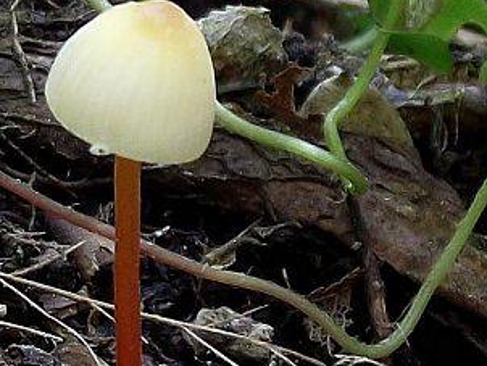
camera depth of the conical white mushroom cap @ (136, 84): 7.6 inches
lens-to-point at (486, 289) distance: 11.3 inches
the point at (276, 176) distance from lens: 11.3 inches
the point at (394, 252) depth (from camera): 11.3 inches
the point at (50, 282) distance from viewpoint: 10.6 inches
